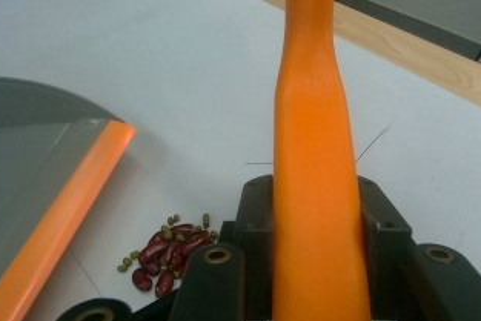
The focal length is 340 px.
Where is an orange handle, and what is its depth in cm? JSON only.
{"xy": [321, 314], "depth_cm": 7.3}
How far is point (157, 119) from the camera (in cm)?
26.1
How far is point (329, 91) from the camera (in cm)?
11.4
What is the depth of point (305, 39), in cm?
12.1
